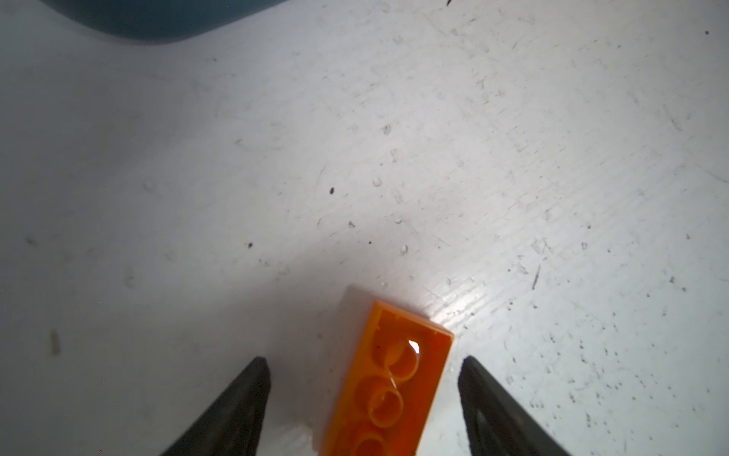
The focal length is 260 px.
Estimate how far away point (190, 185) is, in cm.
9.4
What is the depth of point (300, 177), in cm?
10.2
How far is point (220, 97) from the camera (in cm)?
9.7
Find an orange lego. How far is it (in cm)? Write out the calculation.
Pixel: (393, 377)
Opposite edges: (347, 377), (430, 408)
Span in pixels = sqrt((430 - 347)^2 + (408 - 377)^2) = 89 px
Physical span: about 3.3 cm
Distance from the camera = focal length * physical span / span in pixels = 260 * 3.3 / 89 = 9.6 cm
